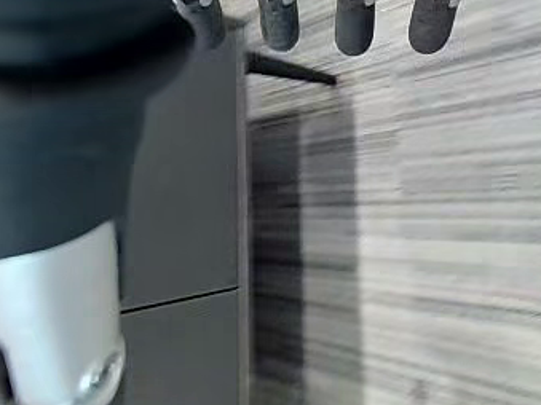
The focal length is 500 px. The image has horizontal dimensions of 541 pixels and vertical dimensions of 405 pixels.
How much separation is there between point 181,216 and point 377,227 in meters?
0.344

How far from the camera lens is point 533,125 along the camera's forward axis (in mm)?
633

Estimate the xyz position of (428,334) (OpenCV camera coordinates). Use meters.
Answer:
(0.237, 0.196, 0.754)

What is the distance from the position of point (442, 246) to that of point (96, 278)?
0.717 m

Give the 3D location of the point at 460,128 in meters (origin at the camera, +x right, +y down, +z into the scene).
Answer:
(0.278, -0.109, 0.711)

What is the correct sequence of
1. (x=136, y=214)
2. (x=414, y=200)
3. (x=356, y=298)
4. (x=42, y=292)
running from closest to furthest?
1. (x=42, y=292)
2. (x=136, y=214)
3. (x=414, y=200)
4. (x=356, y=298)

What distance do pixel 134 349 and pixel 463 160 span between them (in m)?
0.499

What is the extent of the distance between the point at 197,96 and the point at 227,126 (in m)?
0.059

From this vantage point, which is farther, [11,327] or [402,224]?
[402,224]

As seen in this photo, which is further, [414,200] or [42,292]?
[414,200]

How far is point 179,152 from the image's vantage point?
63.4 centimetres

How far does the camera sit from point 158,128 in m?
0.614

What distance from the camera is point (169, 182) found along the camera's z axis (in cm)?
62.5

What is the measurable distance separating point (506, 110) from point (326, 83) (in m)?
0.339

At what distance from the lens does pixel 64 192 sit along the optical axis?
6.8cm

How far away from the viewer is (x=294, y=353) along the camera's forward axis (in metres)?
0.962

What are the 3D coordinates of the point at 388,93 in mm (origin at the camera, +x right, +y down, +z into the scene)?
(196, -182, 811)

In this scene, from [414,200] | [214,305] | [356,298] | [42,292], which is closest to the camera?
[42,292]

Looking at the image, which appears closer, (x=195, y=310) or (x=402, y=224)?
(x=195, y=310)

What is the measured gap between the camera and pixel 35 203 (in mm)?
65

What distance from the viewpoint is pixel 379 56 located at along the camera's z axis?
2.713 feet

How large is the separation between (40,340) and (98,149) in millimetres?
27

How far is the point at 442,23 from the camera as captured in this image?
151 millimetres
